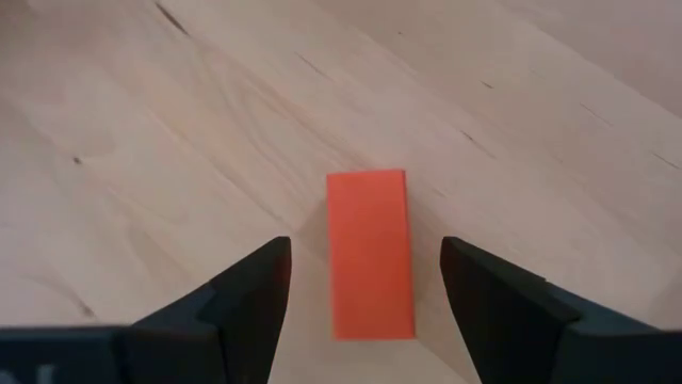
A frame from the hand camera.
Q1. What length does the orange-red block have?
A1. ~5.8 cm.

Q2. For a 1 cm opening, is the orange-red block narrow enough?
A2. No.

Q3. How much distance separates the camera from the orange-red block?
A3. ~12.1 cm.

